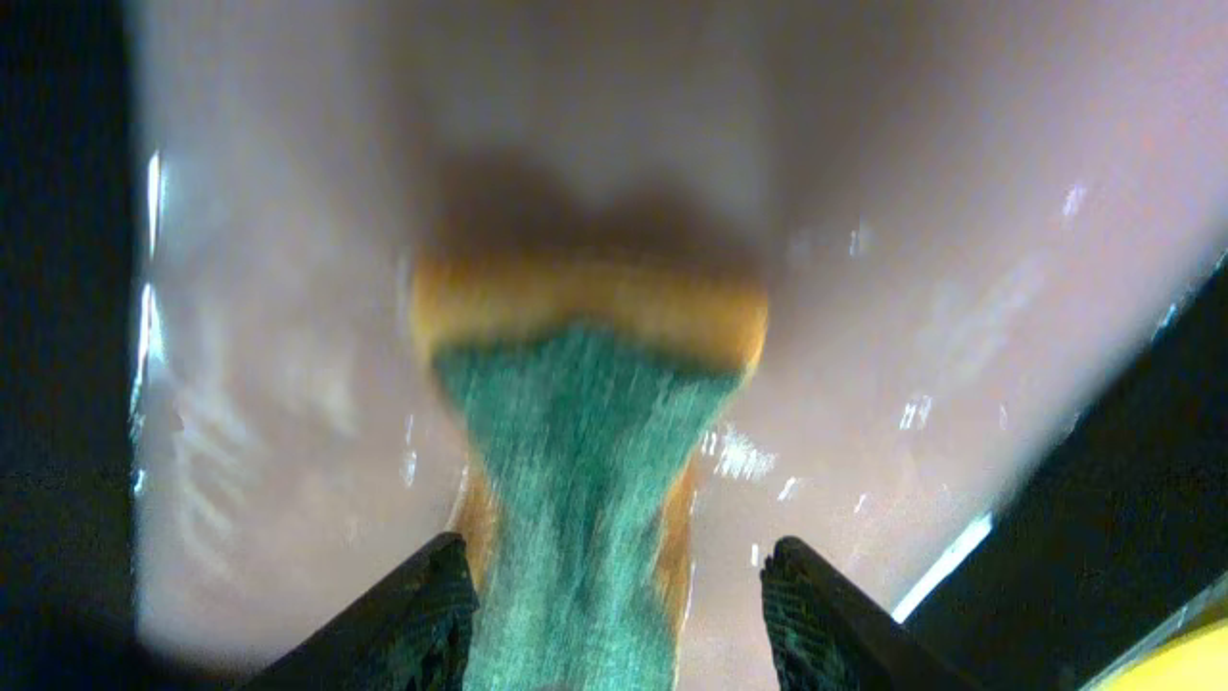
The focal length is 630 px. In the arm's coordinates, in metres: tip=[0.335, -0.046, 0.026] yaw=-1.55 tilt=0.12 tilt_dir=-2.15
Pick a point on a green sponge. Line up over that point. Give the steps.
Green sponge: pixel (574, 519)
Where the gripper would land: (603, 486)
Error right in the picture ≈ -0.005 m
Error up in the picture ≈ -0.007 m
Picture right, in the arm's axes = (cos(yaw), sin(yaw)) = (cos(-1.55), sin(-1.55)) = (0.021, -1.000)
Picture up, in the arm's axes = (-sin(yaw), cos(yaw)) = (1.000, 0.021)
Move = error right × picture right + error up × picture up = -0.005 × (0.021, -1.000) + (-0.007) × (1.000, 0.021) = (-0.007, 0.005) m
Goal = tip + move = (0.335, -0.046) + (-0.007, 0.005) = (0.328, -0.041) m
Distance to move = √((-0.007)² + 0.005²) = 0.009 m
Lined up before the move (within 0.02 m)? 0.009 < 0.02, so yes
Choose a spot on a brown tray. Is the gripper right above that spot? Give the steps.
Brown tray: pixel (288, 288)
Where the gripper would land: (603, 486)
Error right in the picture ≈ -0.050 m
Error up in the picture ≈ 0.034 m
Picture right, in the arm's axes = (cos(yaw), sin(yaw)) = (cos(-1.55), sin(-1.55)) = (0.021, -1.000)
Picture up, in the arm's axes = (-sin(yaw), cos(yaw)) = (1.000, 0.021)
Move = error right × picture right + error up × picture up = -0.050 × (0.021, -1.000) + 0.034 × (1.000, 0.021) = (0.033, 0.051) m
Goal = tip + move = (0.335, -0.046) + (0.033, 0.051) = (0.368, 0.005) m
Distance to move = √(0.033² + 0.051²) = 0.061 m
Lined up (within 0.02 m)? 0.061 ≥ 0.02, so no
